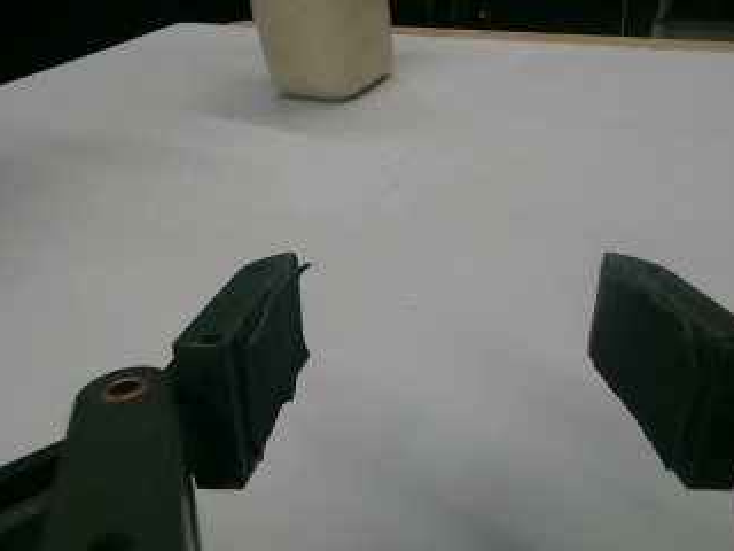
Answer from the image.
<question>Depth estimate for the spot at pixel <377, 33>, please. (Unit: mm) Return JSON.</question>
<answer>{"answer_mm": 364}</answer>
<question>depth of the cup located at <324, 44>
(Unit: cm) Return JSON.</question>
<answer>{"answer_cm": 34.2}</answer>
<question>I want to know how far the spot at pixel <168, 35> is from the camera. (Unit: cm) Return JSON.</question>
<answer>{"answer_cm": 62.8}</answer>
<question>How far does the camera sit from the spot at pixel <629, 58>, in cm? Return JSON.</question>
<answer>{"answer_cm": 36.1}</answer>
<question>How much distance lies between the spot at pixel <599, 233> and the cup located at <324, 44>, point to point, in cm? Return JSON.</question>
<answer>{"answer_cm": 23.1}</answer>
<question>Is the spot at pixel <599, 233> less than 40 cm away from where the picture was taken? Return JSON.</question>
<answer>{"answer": true}</answer>
